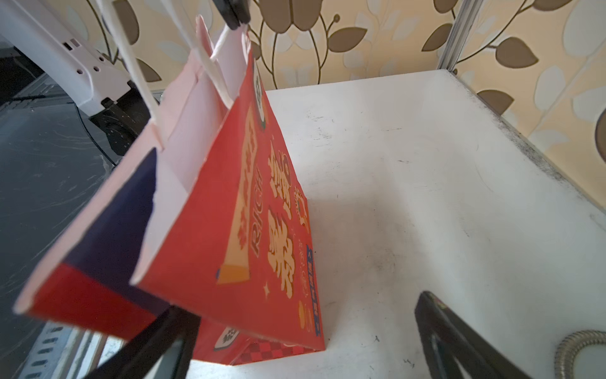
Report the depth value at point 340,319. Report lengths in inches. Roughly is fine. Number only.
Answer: 10
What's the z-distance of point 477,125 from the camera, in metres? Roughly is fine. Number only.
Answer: 0.46
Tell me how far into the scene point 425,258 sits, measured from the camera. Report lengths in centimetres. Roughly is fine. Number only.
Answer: 30
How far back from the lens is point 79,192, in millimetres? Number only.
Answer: 400
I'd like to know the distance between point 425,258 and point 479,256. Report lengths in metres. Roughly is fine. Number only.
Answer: 0.08
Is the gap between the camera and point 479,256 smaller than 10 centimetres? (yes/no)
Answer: No
